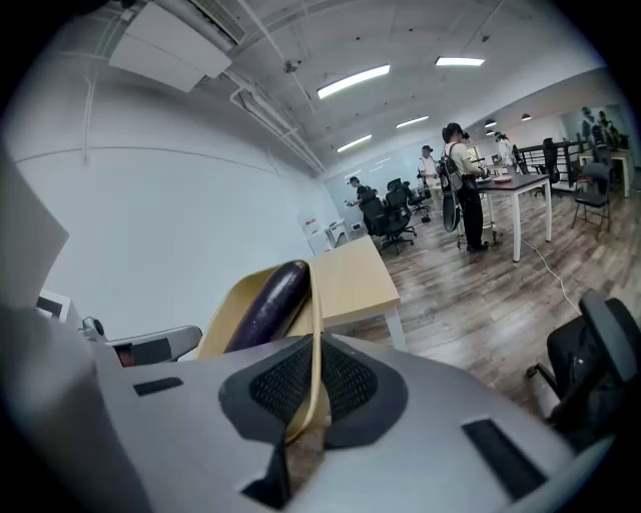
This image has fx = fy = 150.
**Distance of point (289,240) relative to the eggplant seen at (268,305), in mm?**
About 1940 millimetres apart.

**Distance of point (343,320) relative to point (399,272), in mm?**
About 1657 millimetres apart.

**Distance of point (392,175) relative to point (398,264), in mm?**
About 3782 millimetres apart.

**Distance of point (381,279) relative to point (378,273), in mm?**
About 60 millimetres apart.

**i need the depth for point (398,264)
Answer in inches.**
Somewhere near 80.9 inches.

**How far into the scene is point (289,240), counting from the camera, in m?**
The camera is 2.009 metres from point (289,240).

